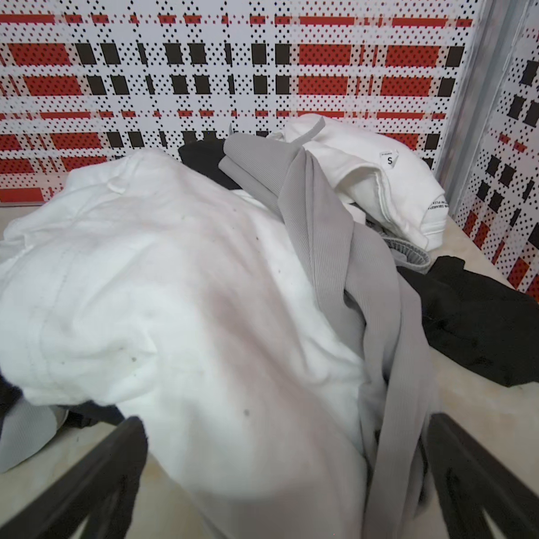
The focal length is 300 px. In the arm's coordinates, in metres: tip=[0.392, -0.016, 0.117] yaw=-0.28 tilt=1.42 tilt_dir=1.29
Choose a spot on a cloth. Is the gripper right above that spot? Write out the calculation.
Cloth: at (367, 300)
Going straight down, the gripper lands at: (284, 467)
Offset right in the image ≈ 0.043 m
Offset up in the image ≈ 0.070 m
Image right, in the arm's axes = (cos(yaw), sin(yaw)) = (cos(-0.28), sin(-0.28)) = (0.961, -0.276)
Image up, in the arm's axes = (-sin(yaw), cos(yaw)) = (0.276, 0.961)
Move = offset right * image right + offset up * image up = 0.043 * (0.961, -0.276) + 0.070 * (0.276, 0.961) = (0.061, 0.055) m
New position = tip + move = (0.392, -0.016) + (0.061, 0.055) = (0.453, 0.039) m
Length of the move = sqrt(0.061^2 + 0.055^2) = 0.082 m
Lined up (within 0.02 m)? 0.082 >= 0.02, so no
